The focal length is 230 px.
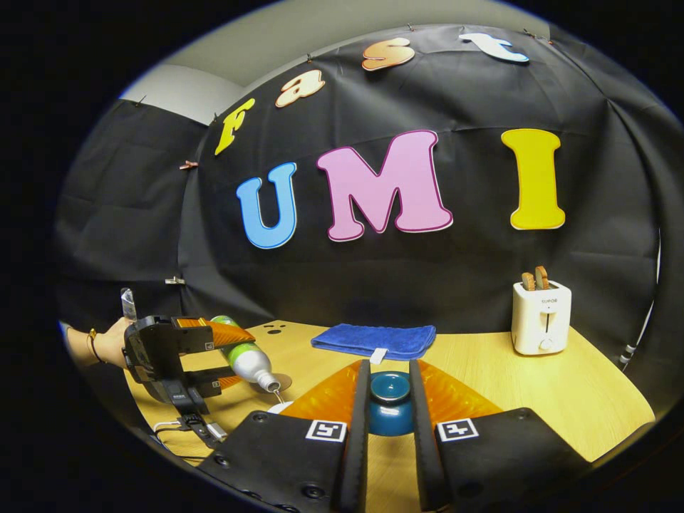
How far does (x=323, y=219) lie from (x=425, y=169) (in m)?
0.38

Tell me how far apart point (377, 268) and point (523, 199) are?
0.48 metres

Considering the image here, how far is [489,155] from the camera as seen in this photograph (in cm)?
45.1

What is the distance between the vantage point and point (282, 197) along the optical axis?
0.84m

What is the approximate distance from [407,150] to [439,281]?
44.6 cm

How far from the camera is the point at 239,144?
1.00 m

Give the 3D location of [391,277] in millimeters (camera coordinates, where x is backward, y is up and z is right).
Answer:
(-681, -73, 149)

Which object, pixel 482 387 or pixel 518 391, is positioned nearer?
pixel 518 391

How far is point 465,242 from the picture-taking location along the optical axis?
54.3 centimetres

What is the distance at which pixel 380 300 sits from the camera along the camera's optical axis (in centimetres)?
71.6

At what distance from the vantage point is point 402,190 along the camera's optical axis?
23.98 inches

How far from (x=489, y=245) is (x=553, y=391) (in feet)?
1.45

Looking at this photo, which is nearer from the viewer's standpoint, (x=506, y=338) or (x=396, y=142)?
(x=506, y=338)

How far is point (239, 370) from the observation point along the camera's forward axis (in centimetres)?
27.8

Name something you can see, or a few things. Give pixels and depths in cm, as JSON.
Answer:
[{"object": "teacup lid", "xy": [389, 395], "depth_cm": 9.6}]

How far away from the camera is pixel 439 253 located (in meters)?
0.59

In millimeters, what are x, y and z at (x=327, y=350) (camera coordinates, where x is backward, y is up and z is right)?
(-637, -319, -55)

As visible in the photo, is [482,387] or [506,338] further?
[506,338]
